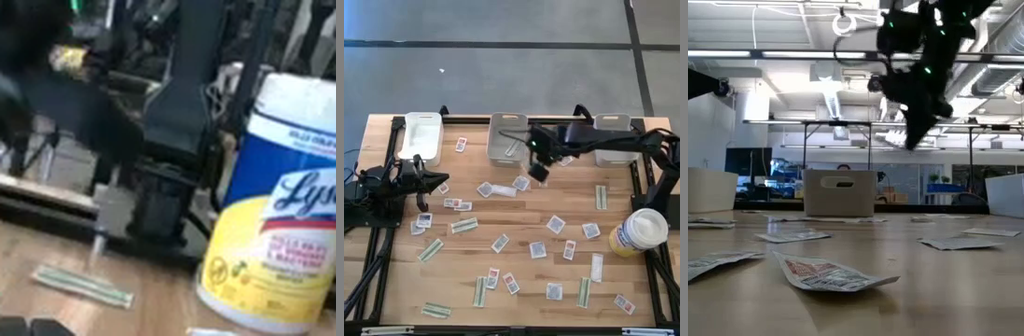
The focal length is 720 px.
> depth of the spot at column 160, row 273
Seen from the camera, the spot at column 160, row 273 lies at a depth of 0.734m.
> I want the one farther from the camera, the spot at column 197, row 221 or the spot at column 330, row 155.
From the camera's viewpoint, the farther of the spot at column 197, row 221 and the spot at column 330, row 155 is the spot at column 197, row 221.
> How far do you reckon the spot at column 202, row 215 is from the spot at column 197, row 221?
A string stretched from the spot at column 202, row 215 to the spot at column 197, row 221 would measure 0.010m.
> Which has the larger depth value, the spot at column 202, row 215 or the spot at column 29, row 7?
Measured from the camera, the farther of the spot at column 202, row 215 and the spot at column 29, row 7 is the spot at column 202, row 215.
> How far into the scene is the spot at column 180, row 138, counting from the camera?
The spot at column 180, row 138 appears at a camera distance of 0.719m.
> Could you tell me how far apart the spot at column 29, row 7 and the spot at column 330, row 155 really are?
The distance from the spot at column 29, row 7 to the spot at column 330, row 155 is 0.334m.
